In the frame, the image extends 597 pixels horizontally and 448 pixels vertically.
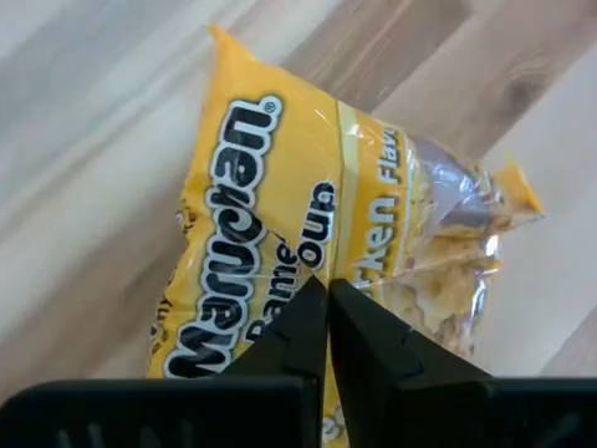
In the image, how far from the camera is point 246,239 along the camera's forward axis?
0.100 metres

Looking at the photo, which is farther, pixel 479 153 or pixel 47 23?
pixel 479 153

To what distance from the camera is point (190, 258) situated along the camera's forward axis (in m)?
0.098

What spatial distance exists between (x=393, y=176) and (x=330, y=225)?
2.2 centimetres

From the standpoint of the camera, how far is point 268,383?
3.5cm

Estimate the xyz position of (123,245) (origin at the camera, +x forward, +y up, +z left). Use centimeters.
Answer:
(12.3, -0.7, 5.4)

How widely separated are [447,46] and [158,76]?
0.349ft

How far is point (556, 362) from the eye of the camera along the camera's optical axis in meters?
0.175

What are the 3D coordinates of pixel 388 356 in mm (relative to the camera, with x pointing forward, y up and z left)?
(65, -21, -14)

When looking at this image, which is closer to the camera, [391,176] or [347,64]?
[391,176]

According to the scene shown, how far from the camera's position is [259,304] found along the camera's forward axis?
10.0 cm

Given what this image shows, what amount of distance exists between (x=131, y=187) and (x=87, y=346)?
5.0cm

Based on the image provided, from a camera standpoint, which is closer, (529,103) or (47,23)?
(47,23)

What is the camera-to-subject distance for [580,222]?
0.177 meters

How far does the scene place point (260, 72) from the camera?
0.103m

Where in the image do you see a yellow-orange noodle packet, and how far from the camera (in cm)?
(261,212), 9.9 cm

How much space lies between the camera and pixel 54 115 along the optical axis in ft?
0.381

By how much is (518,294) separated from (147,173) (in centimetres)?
15.1
